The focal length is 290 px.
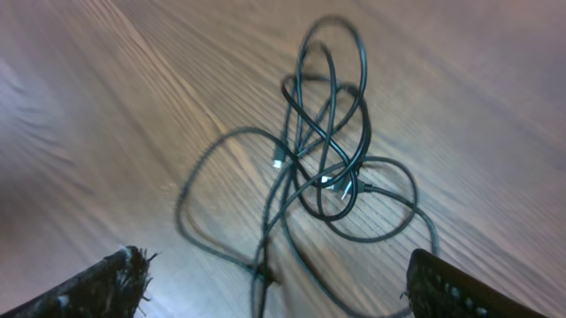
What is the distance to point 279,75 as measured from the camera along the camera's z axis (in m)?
0.32

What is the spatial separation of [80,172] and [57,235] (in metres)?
0.08

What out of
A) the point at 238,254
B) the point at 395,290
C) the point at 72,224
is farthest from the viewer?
the point at 72,224

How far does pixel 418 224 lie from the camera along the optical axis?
0.882ft

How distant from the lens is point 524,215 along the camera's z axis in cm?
25.7

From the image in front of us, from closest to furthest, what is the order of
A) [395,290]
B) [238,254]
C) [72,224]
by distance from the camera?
[395,290]
[238,254]
[72,224]

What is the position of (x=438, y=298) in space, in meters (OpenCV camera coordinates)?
(0.042, 0.038, 0.077)

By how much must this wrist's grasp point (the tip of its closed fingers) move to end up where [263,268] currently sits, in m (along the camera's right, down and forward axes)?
(-0.016, 0.074, 0.188)

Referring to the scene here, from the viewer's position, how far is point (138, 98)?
0.34m

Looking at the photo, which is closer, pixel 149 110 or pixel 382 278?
pixel 382 278

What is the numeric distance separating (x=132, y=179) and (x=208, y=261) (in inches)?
5.04

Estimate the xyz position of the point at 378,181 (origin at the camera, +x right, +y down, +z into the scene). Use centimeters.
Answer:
(9.6, 2.3, 28.2)

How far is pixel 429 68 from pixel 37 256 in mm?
481

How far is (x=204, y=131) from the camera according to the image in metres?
0.32

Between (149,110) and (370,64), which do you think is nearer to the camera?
(370,64)

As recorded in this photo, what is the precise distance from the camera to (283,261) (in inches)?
11.10

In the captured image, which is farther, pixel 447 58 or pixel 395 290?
pixel 447 58

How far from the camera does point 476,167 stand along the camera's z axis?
270 millimetres

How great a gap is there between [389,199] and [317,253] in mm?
87

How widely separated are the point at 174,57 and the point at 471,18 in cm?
33.3

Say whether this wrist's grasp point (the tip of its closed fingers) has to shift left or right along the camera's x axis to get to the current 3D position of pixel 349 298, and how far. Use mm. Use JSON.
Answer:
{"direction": "right", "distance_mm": 65}

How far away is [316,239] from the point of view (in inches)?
11.05

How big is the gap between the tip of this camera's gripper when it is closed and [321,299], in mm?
205

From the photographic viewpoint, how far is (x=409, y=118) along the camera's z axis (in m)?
0.29

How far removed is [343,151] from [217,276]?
17.9 centimetres

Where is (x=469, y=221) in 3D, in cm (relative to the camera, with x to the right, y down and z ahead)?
(17.4, 5.9, 26.3)

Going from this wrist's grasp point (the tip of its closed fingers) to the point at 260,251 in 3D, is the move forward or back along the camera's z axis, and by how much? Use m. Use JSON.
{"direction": "forward", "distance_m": 0.192}
